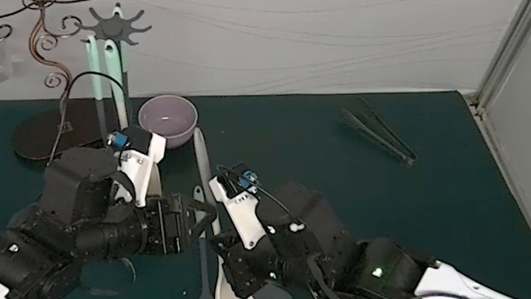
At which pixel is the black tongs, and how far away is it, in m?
(395, 146), 1.159 m
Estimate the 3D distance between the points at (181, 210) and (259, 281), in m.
0.125
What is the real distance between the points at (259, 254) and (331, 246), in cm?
10.3
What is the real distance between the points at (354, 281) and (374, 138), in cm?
69.1
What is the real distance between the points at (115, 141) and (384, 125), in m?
0.712
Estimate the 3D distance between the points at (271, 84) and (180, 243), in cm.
62.6
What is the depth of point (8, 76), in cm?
105.9
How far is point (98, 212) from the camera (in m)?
0.582
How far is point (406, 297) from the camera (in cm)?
52.0
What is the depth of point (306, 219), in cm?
54.6
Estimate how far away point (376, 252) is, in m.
0.565
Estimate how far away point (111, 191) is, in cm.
59.8
